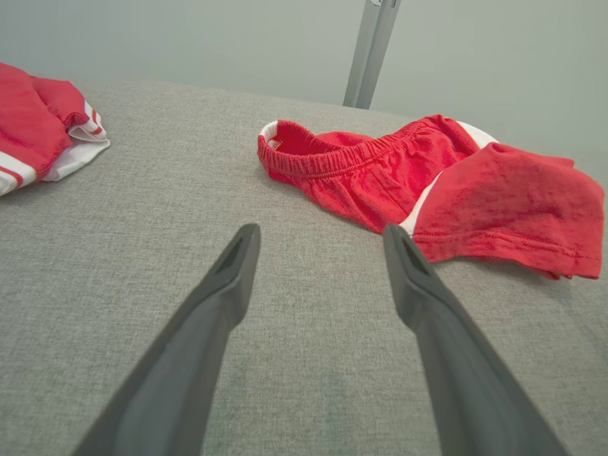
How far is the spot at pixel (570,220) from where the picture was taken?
That's 19 centimeters.
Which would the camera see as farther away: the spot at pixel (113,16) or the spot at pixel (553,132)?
I think the spot at pixel (553,132).
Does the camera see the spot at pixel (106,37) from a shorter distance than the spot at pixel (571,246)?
Nope
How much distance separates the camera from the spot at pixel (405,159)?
I'd say 24 centimeters.
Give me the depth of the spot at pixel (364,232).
Roughly 22 centimeters from the viewpoint.
